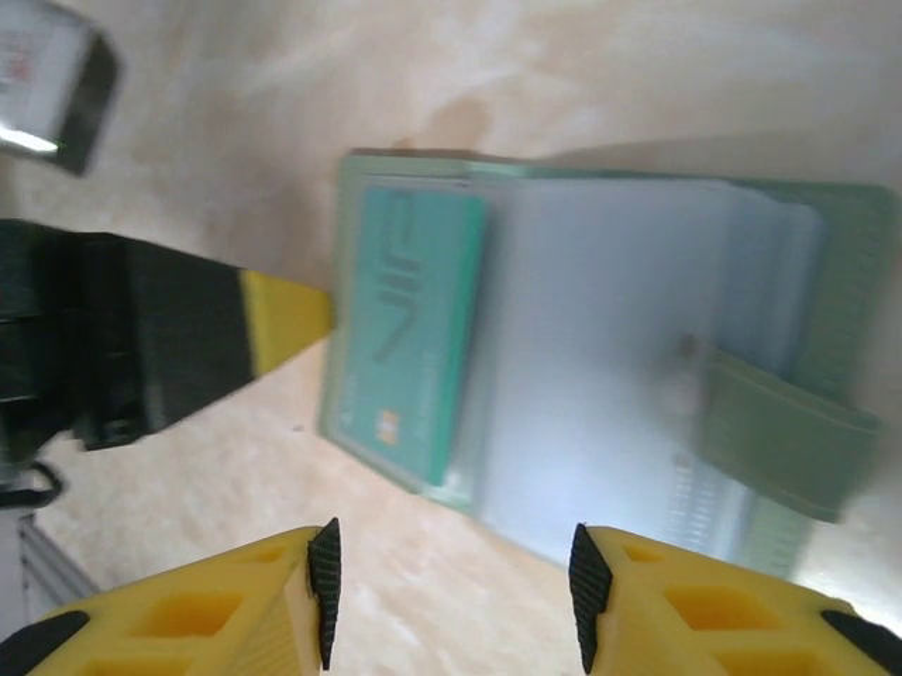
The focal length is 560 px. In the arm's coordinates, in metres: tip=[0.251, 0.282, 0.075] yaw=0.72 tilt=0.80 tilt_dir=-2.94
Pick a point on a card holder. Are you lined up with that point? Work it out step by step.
Card holder: at (592, 354)
Where the gripper would land if lowered vertically: (603, 475)
Offset right in the image ~ -0.004 m
Offset up in the image ~ 0.030 m
Image right, in the arm's axes = (cos(yaw), sin(yaw)) = (cos(0.72), sin(0.72)) = (0.752, 0.659)
Image up, in the arm's axes = (-sin(yaw), cos(yaw)) = (-0.659, 0.752)
Move = offset right * image right + offset up * image up = -0.004 * (0.752, 0.659) + 0.030 * (-0.659, 0.752) = (-0.023, 0.020) m
Goal = tip + move = (0.251, 0.282) + (-0.023, 0.020) = (0.228, 0.302) m
Length of the move = sqrt((-0.023)**2 + 0.020**2) = 0.030 m
Lined up (within 0.02 m)? 0.030 >= 0.02, so no
